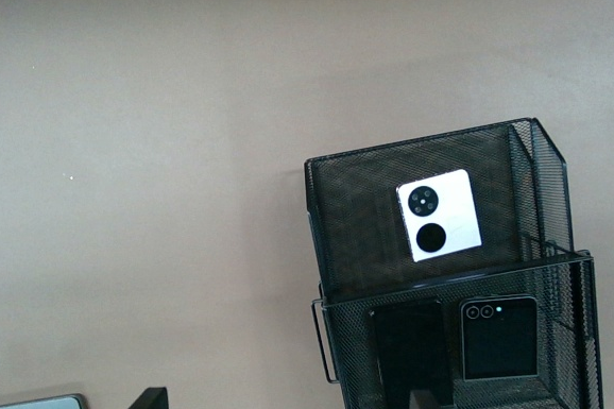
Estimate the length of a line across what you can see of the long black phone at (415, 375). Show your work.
True size ≈ 6.8 cm
Opposite edges: (381, 380), (449, 372)
Size in pixels = √((449 - 381)² + (380 - 372)²) = 68 px
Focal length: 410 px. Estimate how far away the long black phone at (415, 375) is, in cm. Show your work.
Distance from the camera = focal length × true size / size in pixels = 410 × 6.8 / 68 = 41.0 cm
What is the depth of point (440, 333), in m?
0.40
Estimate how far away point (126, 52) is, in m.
0.49
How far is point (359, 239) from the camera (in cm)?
52.3
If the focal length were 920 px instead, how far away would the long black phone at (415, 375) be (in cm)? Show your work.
Distance from the camera = focal length × true size / size in pixels = 920 × 6.8 / 68 = 92.0 cm
